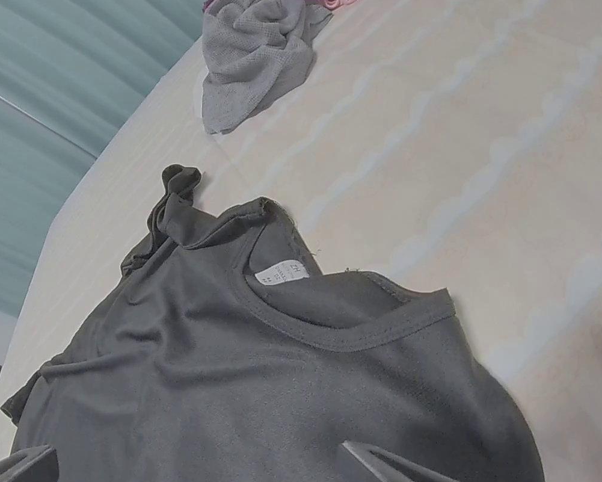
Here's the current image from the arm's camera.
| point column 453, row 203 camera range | 0.187m |
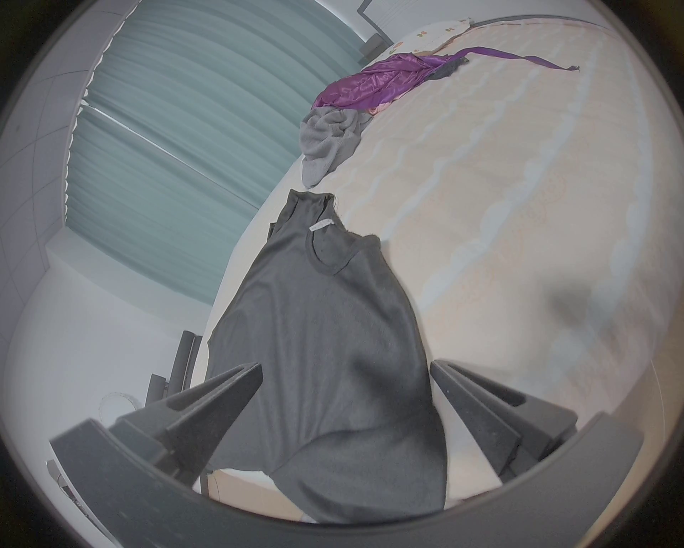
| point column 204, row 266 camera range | 1.868m |
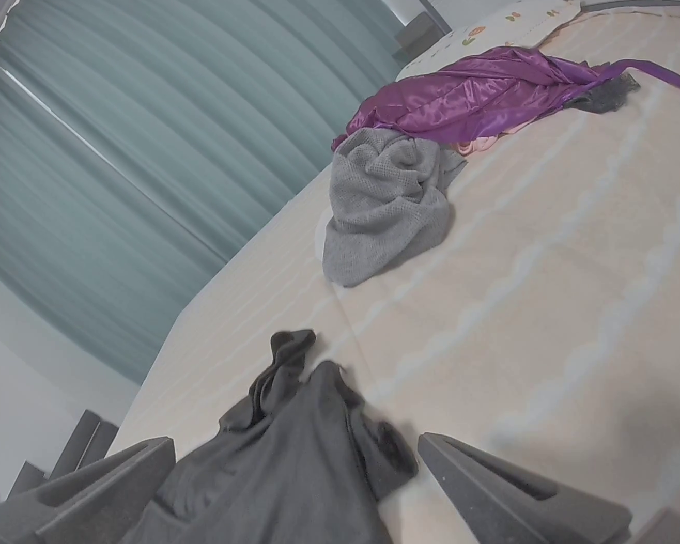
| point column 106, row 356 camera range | 1.739m |
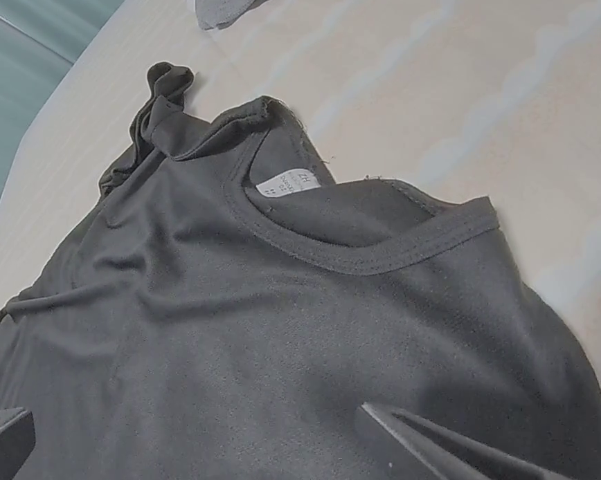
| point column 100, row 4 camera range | 1.172m |
